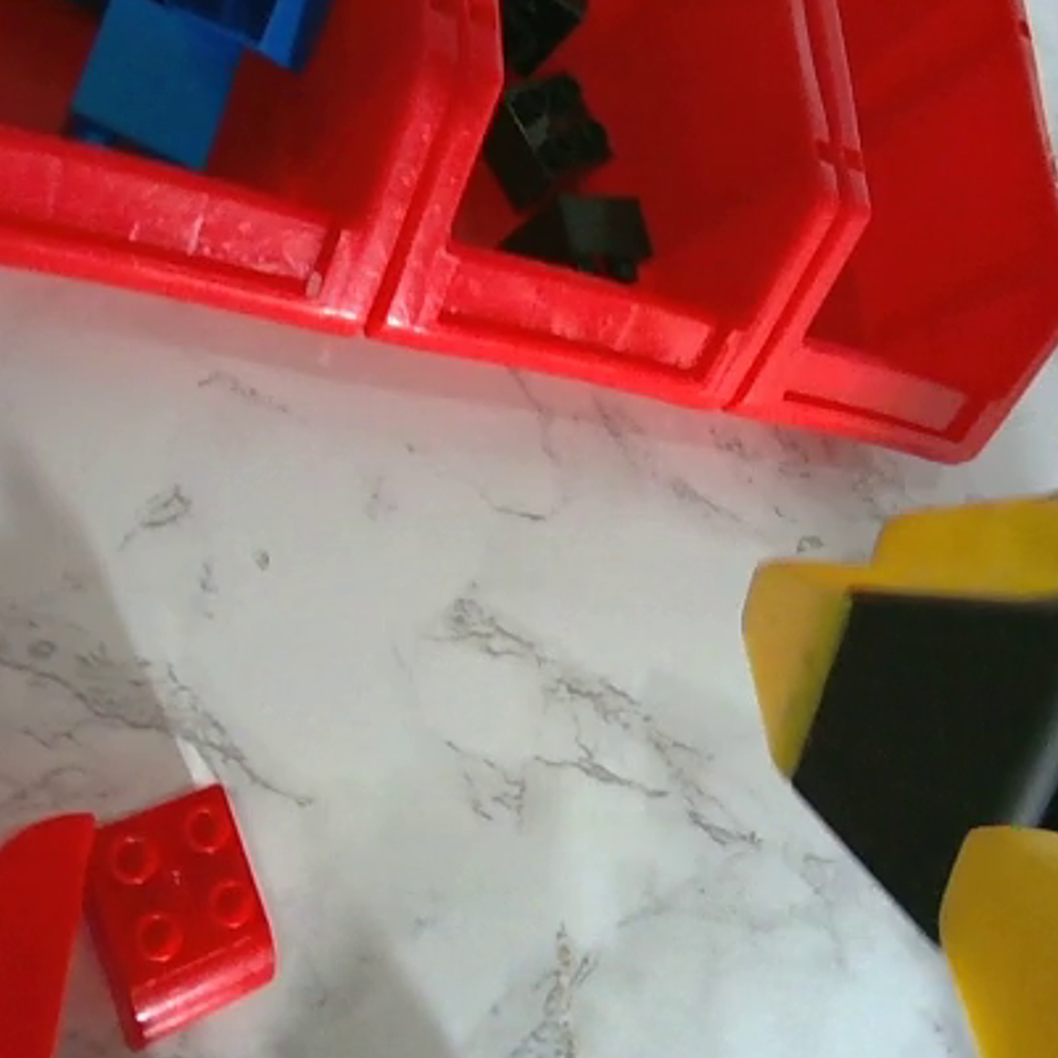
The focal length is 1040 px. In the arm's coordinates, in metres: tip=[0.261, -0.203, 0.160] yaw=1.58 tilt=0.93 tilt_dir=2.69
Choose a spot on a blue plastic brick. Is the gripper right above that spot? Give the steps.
Blue plastic brick: pixel (159, 75)
Spot straight below the gripper: (101, 861)
Gap right in the picture ≈ -0.006 m (as if seen from straight overhead; perspective puts the point's pixel right of the landing spot)
Gap up in the picture ≈ 0.174 m
Picture right, in the arm's axes = (cos(yaw), sin(yaw)) = (cos(1.58), sin(1.58)) = (-0.009, 1.000)
Picture up, in the arm's axes = (-sin(yaw), cos(yaw)) = (-1.000, -0.009)
Move = gap right · picture right + gap up · picture up = -0.006 · (-0.009, 1.000) + 0.174 · (-1.000, -0.009) = (-0.174, -0.008) m
Goal = tip + move = (0.261, -0.203) + (-0.174, -0.008) = (0.087, -0.211) m
Distance to move = √((-0.174)² + (-0.008)²) = 0.174 m
Lined up (within 0.02 m)? 0.174 ≥ 0.02, so no
